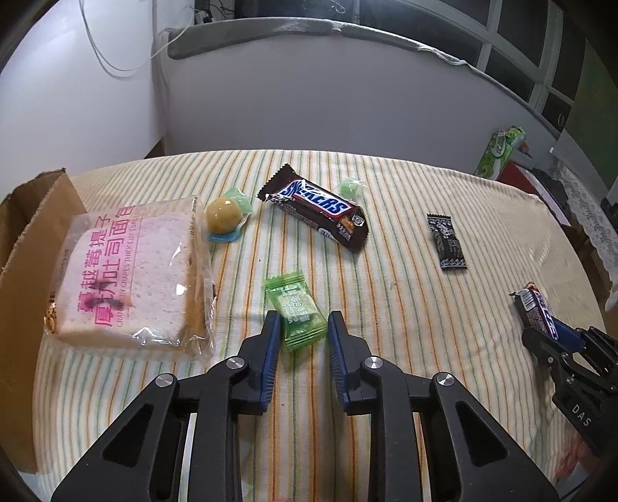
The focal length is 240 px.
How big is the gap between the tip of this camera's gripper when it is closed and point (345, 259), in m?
0.049

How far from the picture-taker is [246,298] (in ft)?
0.430

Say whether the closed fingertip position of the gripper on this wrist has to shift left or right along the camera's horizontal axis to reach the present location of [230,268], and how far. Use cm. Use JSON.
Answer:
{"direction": "left", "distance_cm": 4.6}

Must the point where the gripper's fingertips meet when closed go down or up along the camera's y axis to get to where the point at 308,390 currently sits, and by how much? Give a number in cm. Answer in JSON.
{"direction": "down", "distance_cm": 3.0}

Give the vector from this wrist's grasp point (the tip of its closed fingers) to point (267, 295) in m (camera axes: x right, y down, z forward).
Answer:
(-0.020, -0.013, 0.003)

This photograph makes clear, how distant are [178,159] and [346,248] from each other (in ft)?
0.648

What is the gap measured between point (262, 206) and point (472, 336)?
0.588ft

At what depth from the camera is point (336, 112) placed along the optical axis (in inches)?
22.11

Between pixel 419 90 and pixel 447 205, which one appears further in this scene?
pixel 419 90

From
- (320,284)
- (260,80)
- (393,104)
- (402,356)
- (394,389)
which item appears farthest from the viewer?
(393,104)

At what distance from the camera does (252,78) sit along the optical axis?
46.8 cm

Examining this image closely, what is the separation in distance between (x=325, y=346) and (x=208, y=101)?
0.657m

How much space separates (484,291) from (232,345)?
18.2cm

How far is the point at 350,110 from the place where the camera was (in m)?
0.557

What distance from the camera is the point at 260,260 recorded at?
148 mm

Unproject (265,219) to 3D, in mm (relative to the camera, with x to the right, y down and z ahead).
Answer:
(-28, -27, 169)

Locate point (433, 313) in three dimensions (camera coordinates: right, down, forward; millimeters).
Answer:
(82, 36, 133)

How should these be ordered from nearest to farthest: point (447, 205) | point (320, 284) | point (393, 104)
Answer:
point (320, 284), point (447, 205), point (393, 104)

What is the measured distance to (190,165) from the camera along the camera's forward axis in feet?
0.679

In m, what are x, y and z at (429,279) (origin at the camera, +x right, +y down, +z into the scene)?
(0.087, 0.016, 0.149)

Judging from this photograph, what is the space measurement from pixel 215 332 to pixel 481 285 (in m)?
0.191

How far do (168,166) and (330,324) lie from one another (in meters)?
0.221

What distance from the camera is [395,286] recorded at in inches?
5.65

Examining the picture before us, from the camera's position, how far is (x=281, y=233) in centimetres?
16.2

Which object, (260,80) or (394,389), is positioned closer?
(394,389)

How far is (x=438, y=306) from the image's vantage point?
0.137 m
